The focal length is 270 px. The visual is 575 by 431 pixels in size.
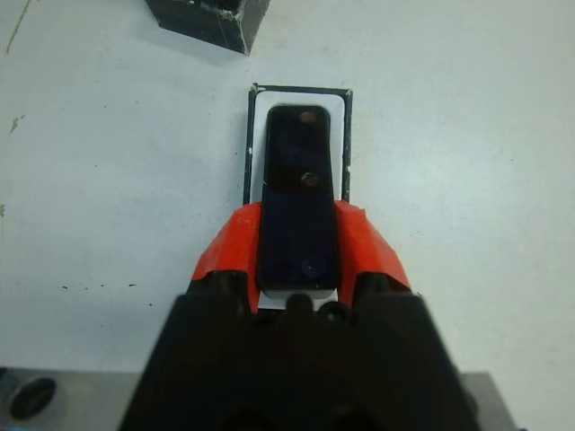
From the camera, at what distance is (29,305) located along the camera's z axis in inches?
5.51

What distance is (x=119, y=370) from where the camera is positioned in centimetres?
13.9

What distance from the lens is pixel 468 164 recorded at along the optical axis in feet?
0.48

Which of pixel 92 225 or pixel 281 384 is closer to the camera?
pixel 281 384

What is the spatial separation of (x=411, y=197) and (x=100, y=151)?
0.555 ft

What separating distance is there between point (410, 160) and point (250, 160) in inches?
3.37

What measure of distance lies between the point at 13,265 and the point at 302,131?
0.17 m

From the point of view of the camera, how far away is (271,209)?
0.338 feet

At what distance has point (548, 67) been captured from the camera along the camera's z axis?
14.7 centimetres

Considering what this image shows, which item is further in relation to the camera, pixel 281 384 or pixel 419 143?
pixel 419 143

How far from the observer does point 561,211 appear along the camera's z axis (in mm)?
145

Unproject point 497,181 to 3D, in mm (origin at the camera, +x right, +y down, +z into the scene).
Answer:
(109, -27, 145)

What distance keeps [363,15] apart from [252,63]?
6.7cm

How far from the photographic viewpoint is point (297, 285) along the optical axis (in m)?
0.09

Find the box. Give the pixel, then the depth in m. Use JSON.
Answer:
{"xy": [250, 135], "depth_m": 0.124}

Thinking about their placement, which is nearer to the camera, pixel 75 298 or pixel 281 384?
pixel 281 384

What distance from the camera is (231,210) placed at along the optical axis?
143 mm

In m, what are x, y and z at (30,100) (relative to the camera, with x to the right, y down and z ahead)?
(-0.148, -0.074, 0.144)
